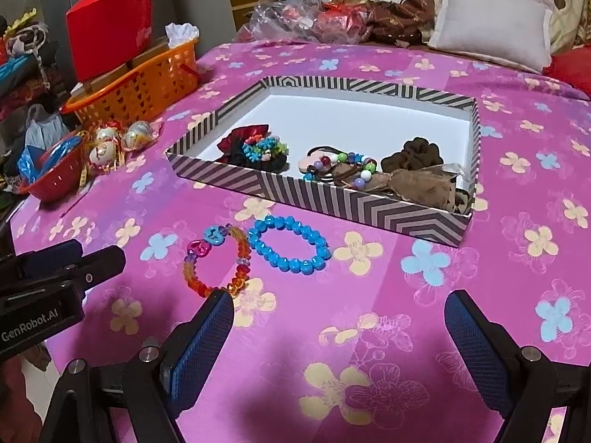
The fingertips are 0.064m off the bed.
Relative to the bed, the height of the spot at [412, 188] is 0.030m.
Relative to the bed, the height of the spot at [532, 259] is 0.000m.
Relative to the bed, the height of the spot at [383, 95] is 0.020m.
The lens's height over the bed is 0.183m.
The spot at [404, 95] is 0.024m above the bed.
